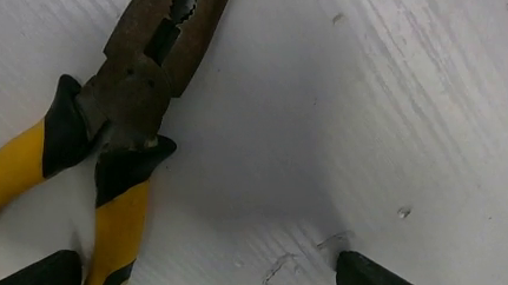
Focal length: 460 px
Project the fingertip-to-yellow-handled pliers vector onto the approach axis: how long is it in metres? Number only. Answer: 0.018
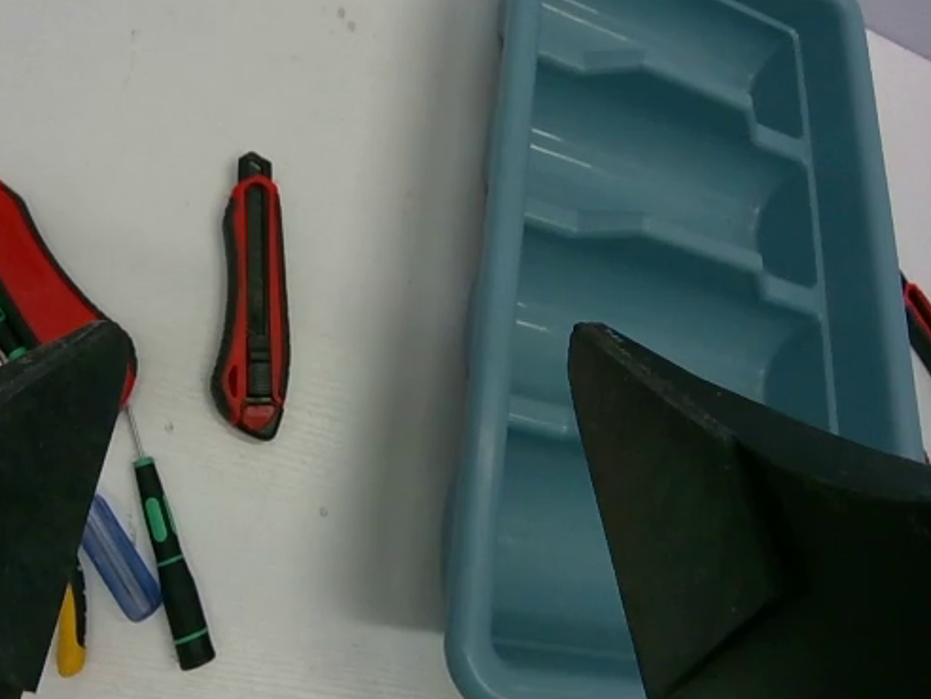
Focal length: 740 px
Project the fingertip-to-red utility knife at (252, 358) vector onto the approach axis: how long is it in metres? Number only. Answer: 0.117
